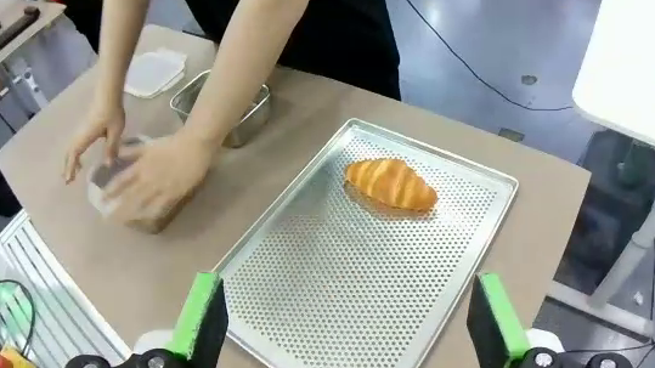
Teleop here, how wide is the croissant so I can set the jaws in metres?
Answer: 0.064 meters
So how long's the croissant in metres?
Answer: 0.133 meters
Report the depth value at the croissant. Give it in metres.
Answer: 0.611 meters
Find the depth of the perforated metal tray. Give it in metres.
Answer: 0.560 meters
